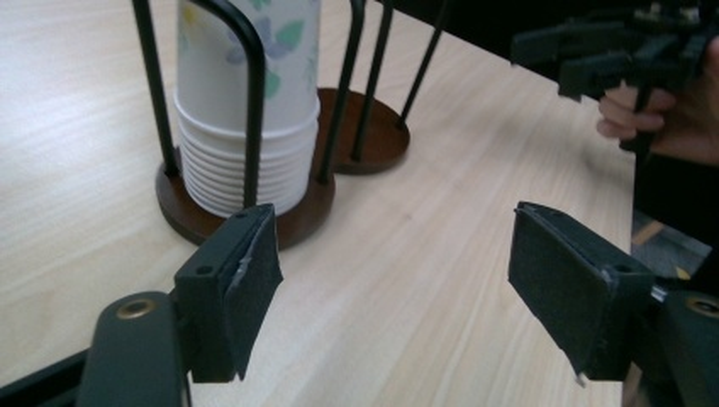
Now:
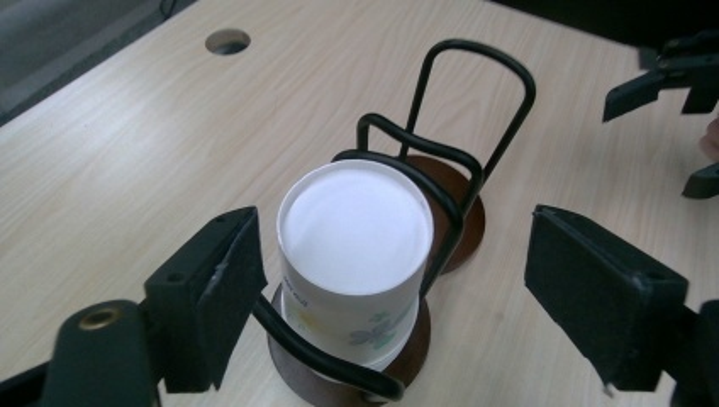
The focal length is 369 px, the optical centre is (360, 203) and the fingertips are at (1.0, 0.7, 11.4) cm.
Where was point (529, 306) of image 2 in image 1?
[440, 215]
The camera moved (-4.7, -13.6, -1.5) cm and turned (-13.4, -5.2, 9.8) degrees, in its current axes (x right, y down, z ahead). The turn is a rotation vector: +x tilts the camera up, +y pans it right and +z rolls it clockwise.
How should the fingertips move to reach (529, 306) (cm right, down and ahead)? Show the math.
Match in image 1: (440, 215)
Lens distortion: small
Without the rotation = (440, 215) rotated by (13.4, 5.2, -9.8) degrees = (472, 110)
Parallax in y = 110 - 306 = -196 px
Pixels from centre = 110 - 203 = -93 px
Depth = (focal length × move down - pixels from centre × move ahead) / parallax = (369 × (-13.6) - (-93) × (-1.5)) / (-196) = (-5018.4 - 139.5) / (-196) = -5157.9 / (-196) = 26.3 cm
Right of the camera ≈ 12.2 cm
Down from the camera ≈ 7.3 cm
From the fingertips = (right, down, depth) - fingertips = (12.2, 7.3, 26.3) - (1.0, 0.7, 11.4) = (11.2, 6.6, 14.9) cm
Is that point where the fingertips would close? no
